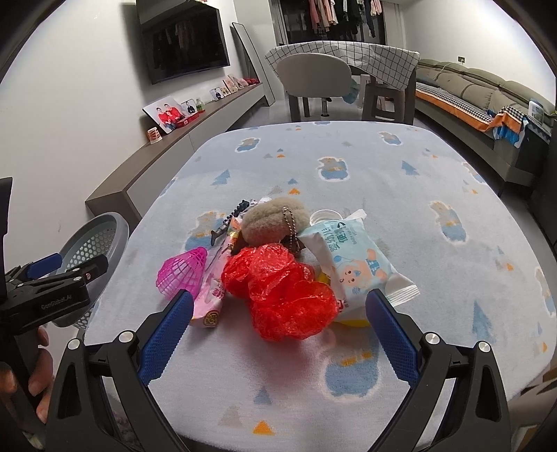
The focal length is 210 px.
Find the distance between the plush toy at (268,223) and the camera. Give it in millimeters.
200 millimeters

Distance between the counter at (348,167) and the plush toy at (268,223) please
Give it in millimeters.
232 millimeters

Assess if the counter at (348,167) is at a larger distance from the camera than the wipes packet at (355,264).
Yes

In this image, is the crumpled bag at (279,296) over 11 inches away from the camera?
No

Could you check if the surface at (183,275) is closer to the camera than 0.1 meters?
No

